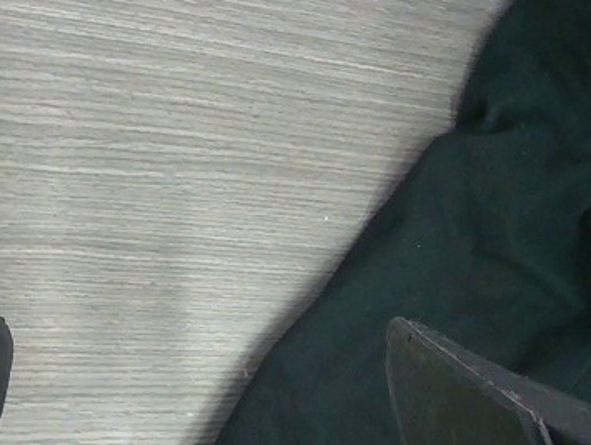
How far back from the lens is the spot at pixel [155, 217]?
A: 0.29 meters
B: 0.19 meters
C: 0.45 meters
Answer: A: 0.29 meters
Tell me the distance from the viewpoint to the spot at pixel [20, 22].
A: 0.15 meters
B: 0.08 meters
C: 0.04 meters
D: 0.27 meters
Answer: D: 0.27 meters
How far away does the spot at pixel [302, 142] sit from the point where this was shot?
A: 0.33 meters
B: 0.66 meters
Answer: A: 0.33 meters
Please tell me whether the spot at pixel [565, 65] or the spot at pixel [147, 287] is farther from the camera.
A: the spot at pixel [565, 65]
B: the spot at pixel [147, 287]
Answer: A: the spot at pixel [565, 65]
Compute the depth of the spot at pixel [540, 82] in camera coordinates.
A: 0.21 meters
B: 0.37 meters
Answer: B: 0.37 meters
